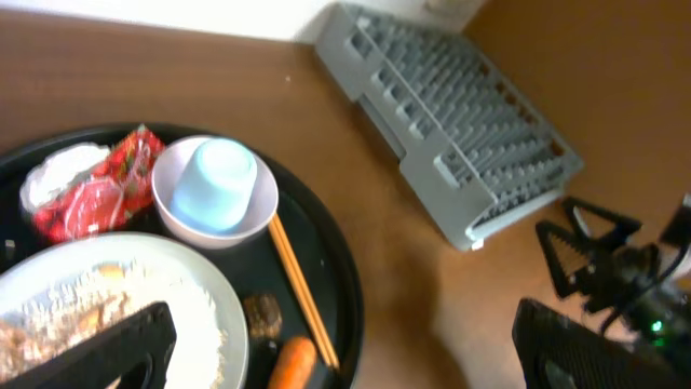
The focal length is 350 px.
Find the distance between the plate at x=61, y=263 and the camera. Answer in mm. 270 millimeters, roughly.
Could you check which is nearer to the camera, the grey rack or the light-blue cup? Looks like the light-blue cup.
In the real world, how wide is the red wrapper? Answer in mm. It's about 48 millimeters across.
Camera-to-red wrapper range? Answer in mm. The camera is 307 millimeters from the red wrapper.
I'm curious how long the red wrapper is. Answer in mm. Estimated 126 millimeters.
